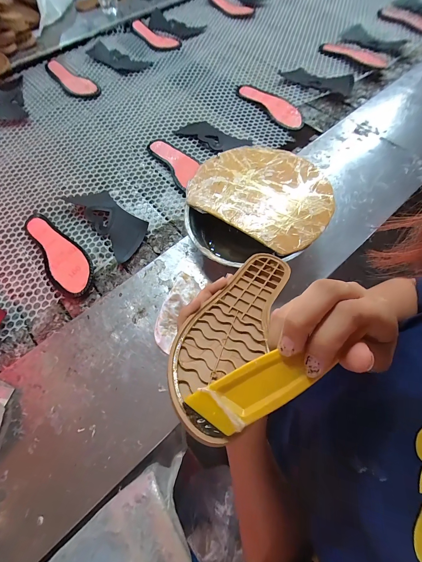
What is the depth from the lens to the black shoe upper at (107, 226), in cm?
51.9
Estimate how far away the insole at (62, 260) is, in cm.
49.2
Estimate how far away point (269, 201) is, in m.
0.403
